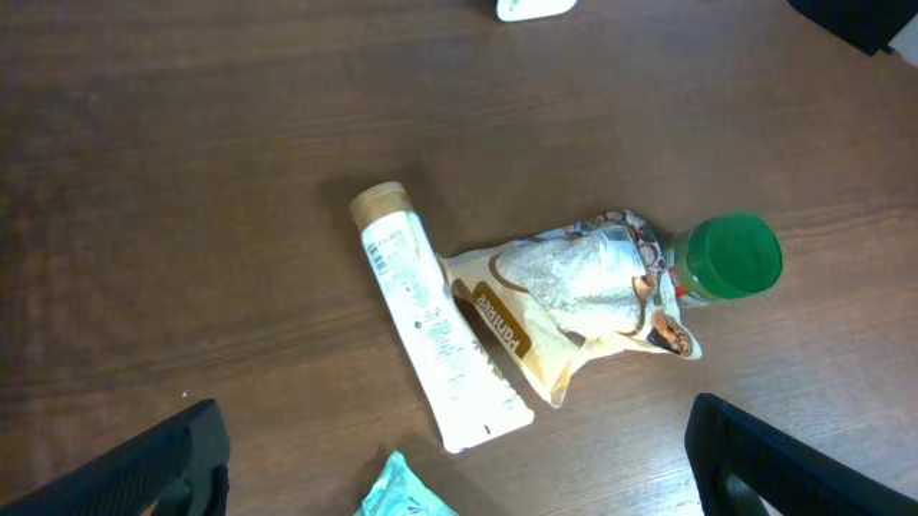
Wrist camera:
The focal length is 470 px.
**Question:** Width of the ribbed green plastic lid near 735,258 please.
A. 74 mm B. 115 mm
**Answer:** A.

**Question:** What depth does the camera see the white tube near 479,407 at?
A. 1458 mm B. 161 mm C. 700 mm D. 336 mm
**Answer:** D.

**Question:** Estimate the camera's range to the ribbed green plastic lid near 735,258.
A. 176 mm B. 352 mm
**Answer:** B.

